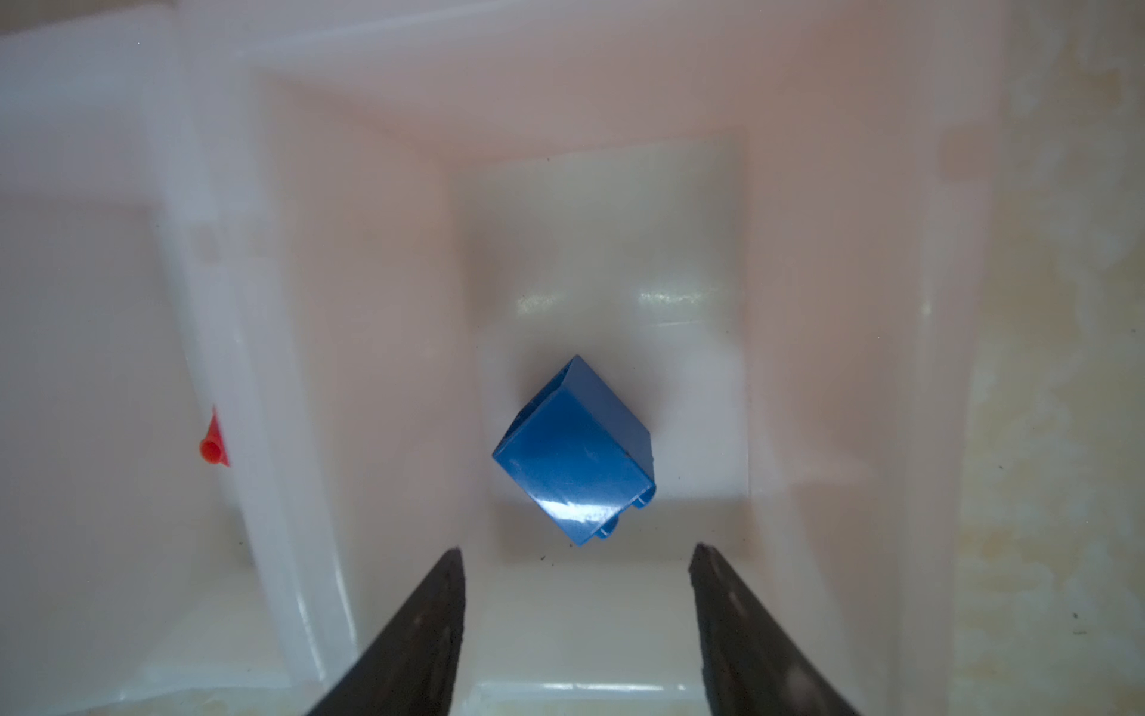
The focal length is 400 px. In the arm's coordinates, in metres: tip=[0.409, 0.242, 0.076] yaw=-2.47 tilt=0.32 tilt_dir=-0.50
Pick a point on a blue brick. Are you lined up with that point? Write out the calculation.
Blue brick: pixel (574, 448)
Going straight down, the gripper lands at: (583, 508)
Error right in the picture ~ -0.003 m
Error up in the picture ~ 0.017 m
Picture right, in the arm's axes = (cos(yaw), sin(yaw)) = (cos(-2.47), sin(-2.47)) = (-0.783, -0.622)
Picture up, in the arm's axes = (-sin(yaw), cos(yaw)) = (0.622, -0.783)
Move = error right * picture right + error up * picture up = -0.003 * (-0.783, -0.622) + 0.017 * (0.622, -0.783) = (0.013, -0.011) m
New position = tip + move = (0.409, 0.242) + (0.013, -0.011) = (0.422, 0.231) m
Distance to move = sqrt(0.013**2 + (-0.011)**2) = 0.017 m
Lined up (within 0.02 m)? 0.017 < 0.02, so yes
